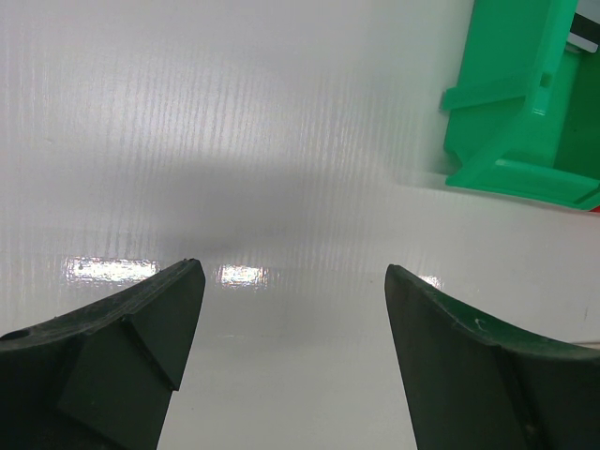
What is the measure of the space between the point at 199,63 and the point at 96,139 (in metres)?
0.070

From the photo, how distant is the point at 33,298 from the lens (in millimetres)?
203

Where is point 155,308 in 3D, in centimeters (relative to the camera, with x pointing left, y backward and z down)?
(4.2, -10.3, 2.3)

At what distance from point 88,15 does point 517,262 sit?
12.98 inches

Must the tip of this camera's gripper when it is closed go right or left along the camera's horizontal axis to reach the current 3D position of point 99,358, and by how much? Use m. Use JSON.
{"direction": "left", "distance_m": 0.038}

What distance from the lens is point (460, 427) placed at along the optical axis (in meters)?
0.077

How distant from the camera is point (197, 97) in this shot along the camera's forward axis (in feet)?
0.681

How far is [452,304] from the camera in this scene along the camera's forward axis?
0.323 feet

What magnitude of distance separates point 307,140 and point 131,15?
0.116 metres

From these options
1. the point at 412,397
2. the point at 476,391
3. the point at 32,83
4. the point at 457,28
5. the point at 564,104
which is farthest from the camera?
the point at 564,104

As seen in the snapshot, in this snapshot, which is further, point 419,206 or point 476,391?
point 419,206

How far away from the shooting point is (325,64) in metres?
0.223

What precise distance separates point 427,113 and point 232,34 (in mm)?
134

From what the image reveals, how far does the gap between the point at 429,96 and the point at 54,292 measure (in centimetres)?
26.1

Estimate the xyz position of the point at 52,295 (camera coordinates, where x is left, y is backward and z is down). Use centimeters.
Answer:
(14.3, -20.6, 3.8)

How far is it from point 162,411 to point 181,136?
14.9 centimetres

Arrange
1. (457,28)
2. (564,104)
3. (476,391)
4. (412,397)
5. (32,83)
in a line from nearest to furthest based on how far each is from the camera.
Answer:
1. (476,391)
2. (412,397)
3. (32,83)
4. (457,28)
5. (564,104)

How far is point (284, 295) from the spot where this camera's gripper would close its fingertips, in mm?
98

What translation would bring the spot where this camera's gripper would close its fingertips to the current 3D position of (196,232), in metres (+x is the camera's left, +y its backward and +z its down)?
(0.060, -0.071, -0.014)

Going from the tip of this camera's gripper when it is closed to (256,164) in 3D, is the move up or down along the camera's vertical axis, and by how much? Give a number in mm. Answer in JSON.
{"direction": "up", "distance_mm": 55}

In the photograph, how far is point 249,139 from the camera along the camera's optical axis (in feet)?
0.719

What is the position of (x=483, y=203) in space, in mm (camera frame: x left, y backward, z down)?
(-133, -272, -18)

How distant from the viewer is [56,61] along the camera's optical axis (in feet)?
0.613

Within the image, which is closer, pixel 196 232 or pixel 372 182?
pixel 196 232

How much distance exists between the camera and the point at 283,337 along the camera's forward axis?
248 mm

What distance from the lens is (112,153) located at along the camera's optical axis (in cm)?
20.1

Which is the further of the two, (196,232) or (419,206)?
(419,206)
